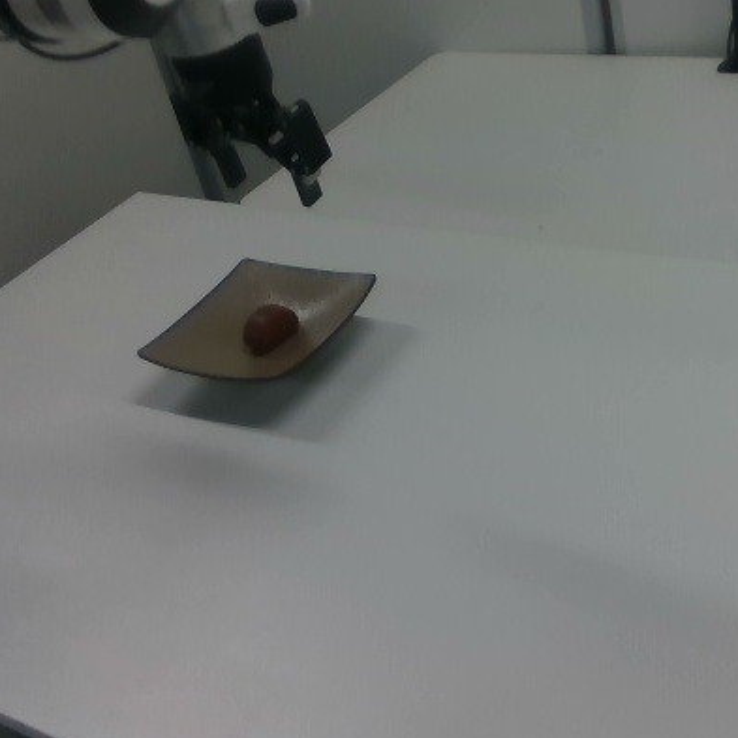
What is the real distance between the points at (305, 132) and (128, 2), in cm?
21.2
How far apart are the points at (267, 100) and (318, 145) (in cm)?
5.6
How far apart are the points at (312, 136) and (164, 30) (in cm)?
14.6
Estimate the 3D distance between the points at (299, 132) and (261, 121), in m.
0.037
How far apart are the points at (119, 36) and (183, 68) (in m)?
0.125
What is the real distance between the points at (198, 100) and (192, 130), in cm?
8.8
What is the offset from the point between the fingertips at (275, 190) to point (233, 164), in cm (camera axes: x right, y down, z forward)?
-4.0, -2.5, 0.9
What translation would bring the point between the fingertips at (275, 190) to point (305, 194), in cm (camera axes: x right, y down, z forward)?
3.4, 0.7, -3.8
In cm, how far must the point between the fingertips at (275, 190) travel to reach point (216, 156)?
6.0
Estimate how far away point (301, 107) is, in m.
0.952
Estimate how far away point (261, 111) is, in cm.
95.7
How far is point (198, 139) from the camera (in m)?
1.036
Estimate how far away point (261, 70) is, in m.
0.946
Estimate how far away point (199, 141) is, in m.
1.039
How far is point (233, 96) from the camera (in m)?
0.937
